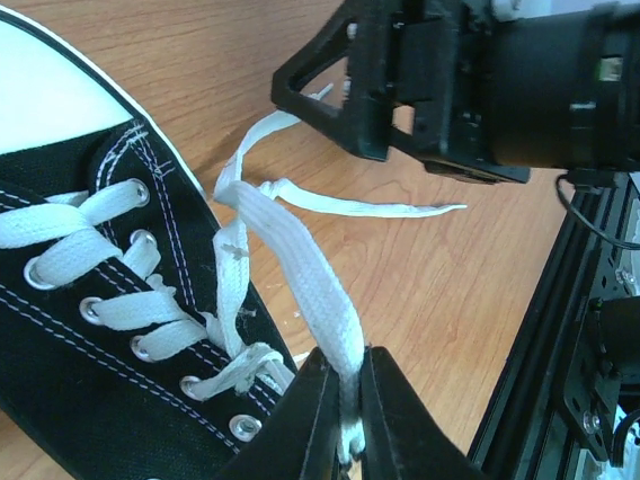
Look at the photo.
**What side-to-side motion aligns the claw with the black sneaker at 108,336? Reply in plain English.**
My estimate is 6.7cm to the left.

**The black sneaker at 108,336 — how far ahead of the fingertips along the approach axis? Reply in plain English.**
Approx. 2.3cm.

